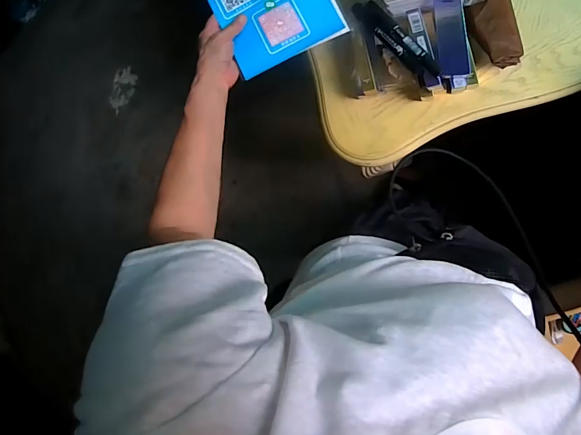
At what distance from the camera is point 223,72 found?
0.469 metres

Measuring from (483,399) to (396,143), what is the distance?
43.2cm

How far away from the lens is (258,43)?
0.488m

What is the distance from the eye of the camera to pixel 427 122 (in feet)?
1.810

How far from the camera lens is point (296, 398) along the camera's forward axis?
0.545 feet

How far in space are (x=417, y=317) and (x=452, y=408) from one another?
61mm

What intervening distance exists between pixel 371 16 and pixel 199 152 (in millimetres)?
300

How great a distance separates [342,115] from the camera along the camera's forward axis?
0.597m

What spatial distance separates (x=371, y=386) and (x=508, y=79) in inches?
19.89

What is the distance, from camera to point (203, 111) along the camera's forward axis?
0.450 metres

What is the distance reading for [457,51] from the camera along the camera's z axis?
464mm

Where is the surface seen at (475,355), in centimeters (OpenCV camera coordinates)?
(10.6, 8.7, 21.3)

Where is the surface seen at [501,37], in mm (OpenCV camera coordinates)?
(292, -246, 462)

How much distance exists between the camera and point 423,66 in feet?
1.550

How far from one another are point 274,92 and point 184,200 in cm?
107.3

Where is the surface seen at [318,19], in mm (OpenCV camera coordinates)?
(32, -254, 474)

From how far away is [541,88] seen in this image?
1.574ft

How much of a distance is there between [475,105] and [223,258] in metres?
0.435
